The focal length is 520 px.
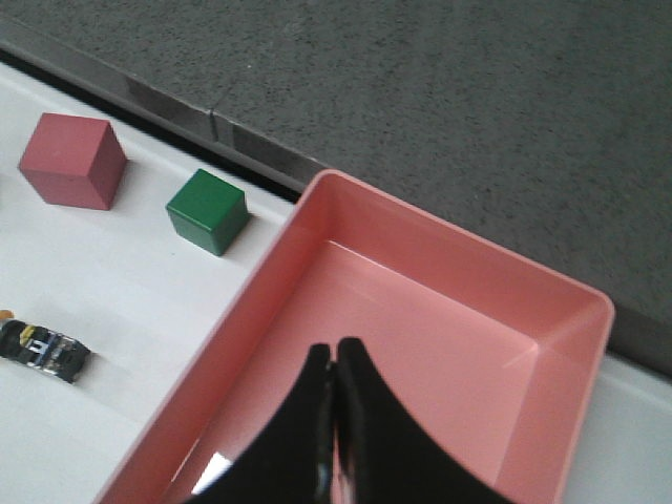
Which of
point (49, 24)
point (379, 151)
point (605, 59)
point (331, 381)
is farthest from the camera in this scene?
point (605, 59)

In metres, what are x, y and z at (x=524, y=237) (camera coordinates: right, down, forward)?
(0.147, -0.002, 0.399)

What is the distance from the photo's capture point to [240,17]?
0.485 meters

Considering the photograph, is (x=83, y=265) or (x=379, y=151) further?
(x=83, y=265)

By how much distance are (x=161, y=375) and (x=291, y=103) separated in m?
0.251

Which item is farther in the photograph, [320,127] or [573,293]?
[320,127]

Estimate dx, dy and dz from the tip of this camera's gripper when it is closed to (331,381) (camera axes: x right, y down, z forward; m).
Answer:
(-0.003, -0.006, -0.023)

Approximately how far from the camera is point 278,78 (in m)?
0.455

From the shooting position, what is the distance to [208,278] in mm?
466

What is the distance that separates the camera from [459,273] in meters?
0.425

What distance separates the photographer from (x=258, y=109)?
43.6 centimetres

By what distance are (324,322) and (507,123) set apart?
23.6 cm

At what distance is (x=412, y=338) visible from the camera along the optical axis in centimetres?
44.9

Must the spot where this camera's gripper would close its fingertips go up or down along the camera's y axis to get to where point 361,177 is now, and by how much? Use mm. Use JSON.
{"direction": "up", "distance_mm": 82}

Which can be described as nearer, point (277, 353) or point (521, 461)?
point (521, 461)

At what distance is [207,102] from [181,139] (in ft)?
0.386

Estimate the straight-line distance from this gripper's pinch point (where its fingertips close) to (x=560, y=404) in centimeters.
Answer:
30.8

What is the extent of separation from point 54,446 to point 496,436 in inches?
13.51

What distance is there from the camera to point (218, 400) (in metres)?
0.400

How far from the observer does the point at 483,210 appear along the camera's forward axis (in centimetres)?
40.9

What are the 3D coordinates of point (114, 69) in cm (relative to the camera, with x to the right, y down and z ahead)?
(-18.6, -14.5, 44.6)

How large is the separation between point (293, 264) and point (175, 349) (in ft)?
0.402

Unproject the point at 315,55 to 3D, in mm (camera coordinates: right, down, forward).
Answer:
(-16, -168, 472)

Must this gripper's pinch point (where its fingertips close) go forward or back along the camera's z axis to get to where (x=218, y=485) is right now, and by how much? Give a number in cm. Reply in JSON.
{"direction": "back", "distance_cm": 5.2}

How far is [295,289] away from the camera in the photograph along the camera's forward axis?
459 mm

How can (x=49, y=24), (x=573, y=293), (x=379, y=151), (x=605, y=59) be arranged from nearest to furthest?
(x=573, y=293), (x=379, y=151), (x=49, y=24), (x=605, y=59)

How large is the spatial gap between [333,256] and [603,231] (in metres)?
0.223
